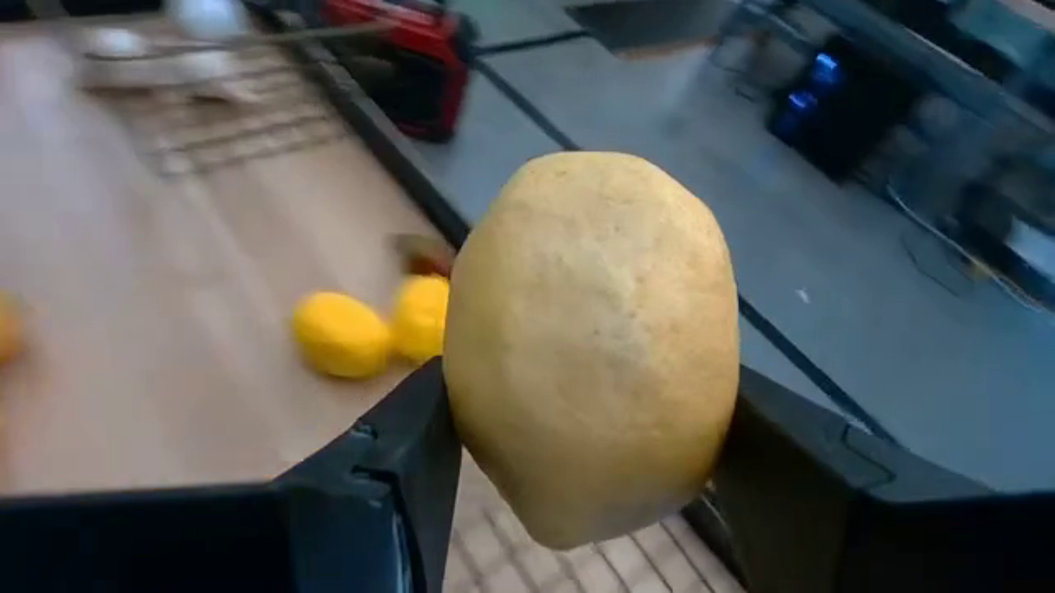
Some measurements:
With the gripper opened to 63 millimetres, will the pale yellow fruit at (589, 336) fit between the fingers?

Yes

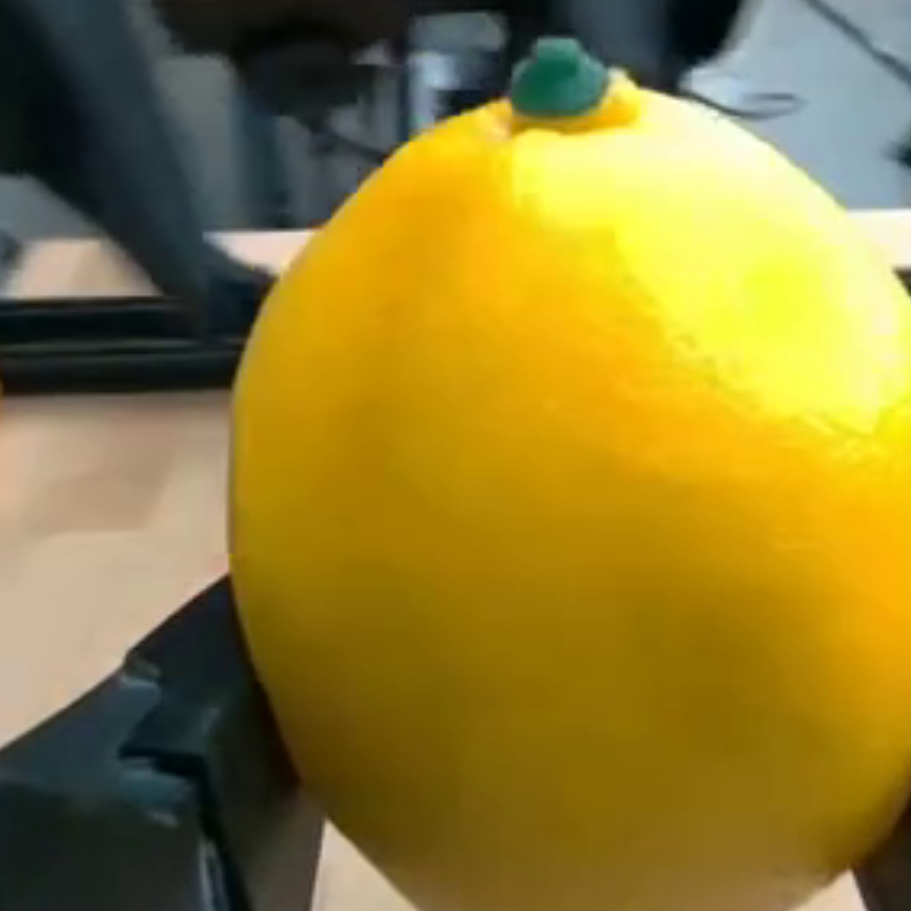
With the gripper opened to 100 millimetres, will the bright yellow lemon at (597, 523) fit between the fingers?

Yes

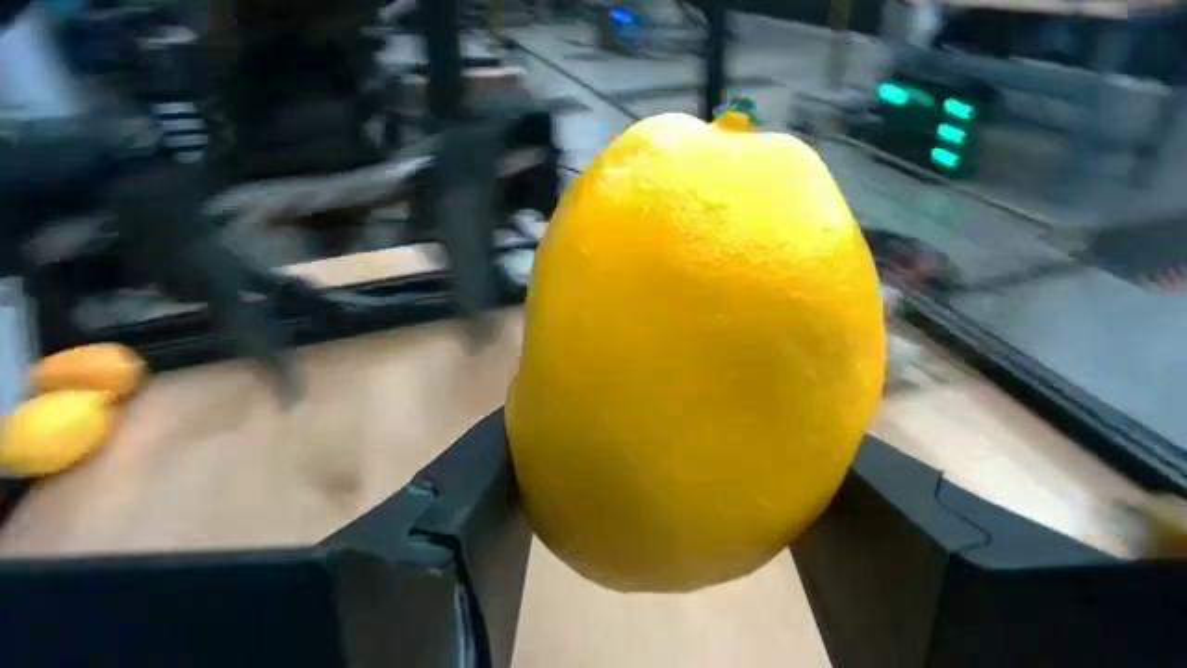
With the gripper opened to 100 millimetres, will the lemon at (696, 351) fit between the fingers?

Yes

